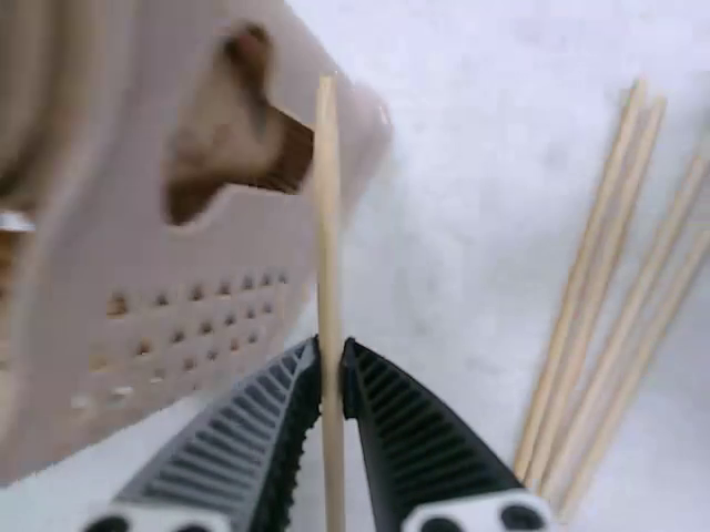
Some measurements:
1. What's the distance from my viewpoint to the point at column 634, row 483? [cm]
20.2
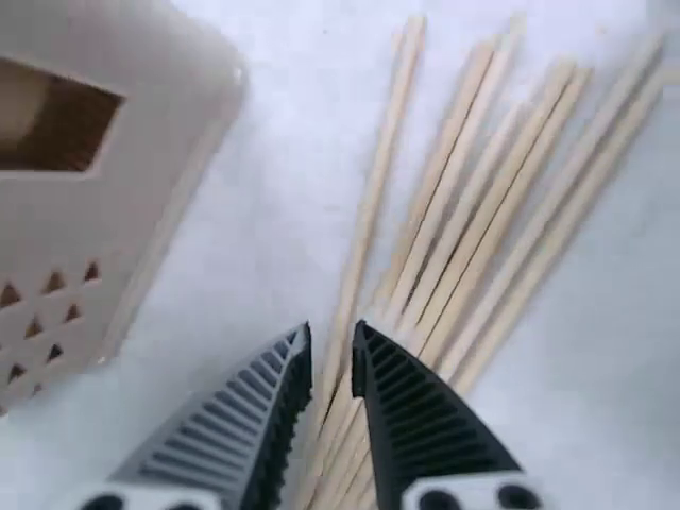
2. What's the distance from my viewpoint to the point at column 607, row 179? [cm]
15.6
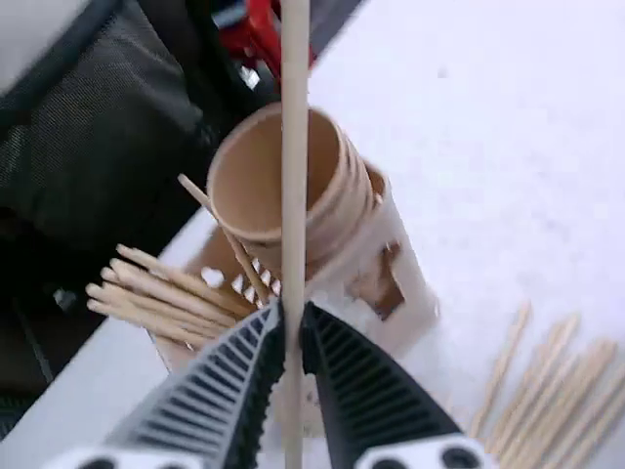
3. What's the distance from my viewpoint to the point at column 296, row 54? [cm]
11.1
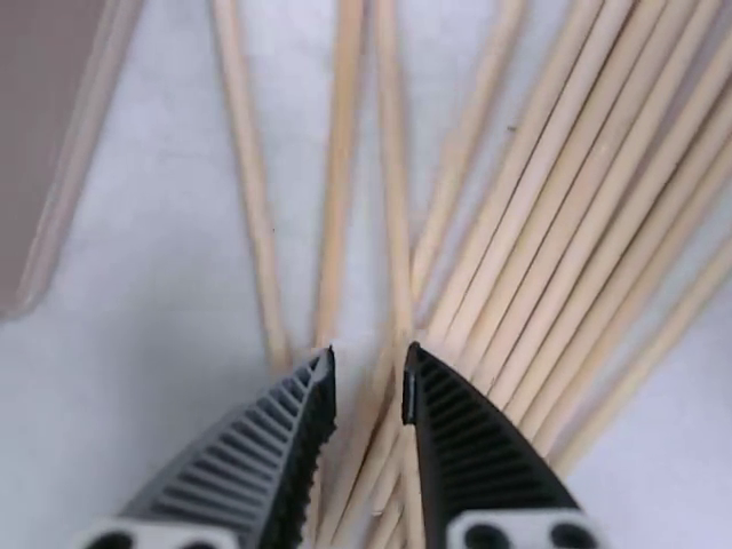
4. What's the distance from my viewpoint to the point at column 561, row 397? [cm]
14.7
